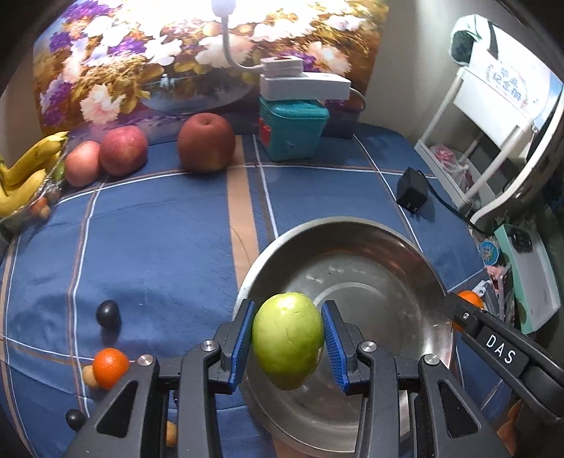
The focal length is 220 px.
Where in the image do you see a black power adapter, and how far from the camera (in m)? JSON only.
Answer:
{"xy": [411, 189], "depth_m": 0.258}

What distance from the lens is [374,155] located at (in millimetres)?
344

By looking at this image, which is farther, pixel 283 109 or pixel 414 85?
pixel 414 85

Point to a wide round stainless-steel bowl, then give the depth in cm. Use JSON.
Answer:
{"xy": [398, 254], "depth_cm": 21.8}

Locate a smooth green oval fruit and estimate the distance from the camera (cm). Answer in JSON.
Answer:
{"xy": [288, 340], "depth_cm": 8.5}

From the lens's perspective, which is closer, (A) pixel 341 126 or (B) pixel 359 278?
(B) pixel 359 278

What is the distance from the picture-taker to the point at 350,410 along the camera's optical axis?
0.150 m

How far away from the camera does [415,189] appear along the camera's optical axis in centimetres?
25.7

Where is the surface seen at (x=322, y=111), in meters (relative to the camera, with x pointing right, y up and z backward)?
(0.046, 0.172, -0.230)

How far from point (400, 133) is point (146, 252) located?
1.928ft

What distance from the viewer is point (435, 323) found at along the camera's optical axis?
0.624ft

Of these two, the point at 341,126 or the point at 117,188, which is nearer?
the point at 117,188

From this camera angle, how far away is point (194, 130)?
0.201m

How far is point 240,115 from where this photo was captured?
0.277 meters

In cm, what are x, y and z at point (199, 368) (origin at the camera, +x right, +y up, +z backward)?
(-2.9, -4.0, -6.0)

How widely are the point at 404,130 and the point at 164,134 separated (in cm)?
53.6

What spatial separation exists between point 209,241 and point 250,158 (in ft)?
0.462

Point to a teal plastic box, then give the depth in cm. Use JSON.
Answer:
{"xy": [293, 129], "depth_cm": 23.7}

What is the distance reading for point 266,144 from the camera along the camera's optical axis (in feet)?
0.893

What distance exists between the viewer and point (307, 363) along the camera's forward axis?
8.6 cm

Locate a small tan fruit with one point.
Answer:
[88, 376]

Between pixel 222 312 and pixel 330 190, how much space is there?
197 millimetres
